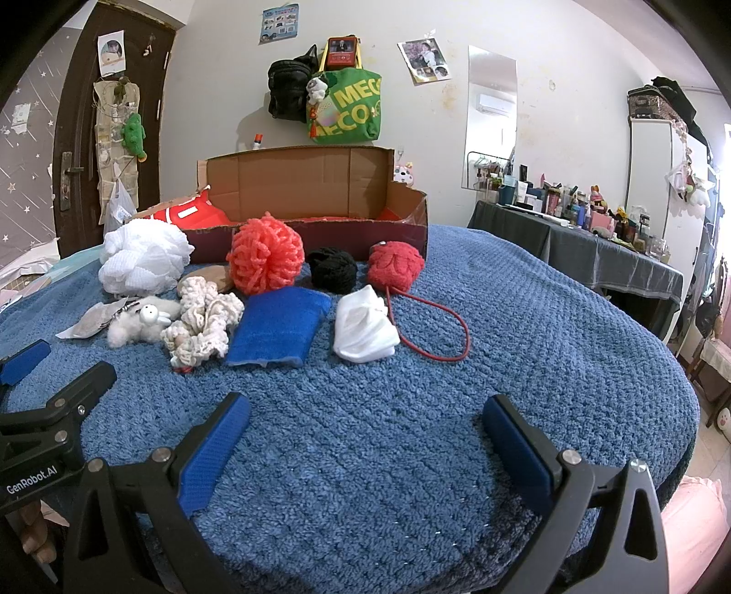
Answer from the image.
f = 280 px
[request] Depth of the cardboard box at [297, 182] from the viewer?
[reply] About 0.458 m
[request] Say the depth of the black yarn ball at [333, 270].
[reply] About 0.203 m
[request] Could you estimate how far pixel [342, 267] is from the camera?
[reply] About 0.204 m
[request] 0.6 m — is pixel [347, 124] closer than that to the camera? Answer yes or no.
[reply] No
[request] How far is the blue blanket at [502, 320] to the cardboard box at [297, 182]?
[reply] About 0.432 m
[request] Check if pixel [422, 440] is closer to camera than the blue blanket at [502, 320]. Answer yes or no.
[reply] Yes
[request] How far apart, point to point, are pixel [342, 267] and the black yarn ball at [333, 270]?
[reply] About 0.007 m
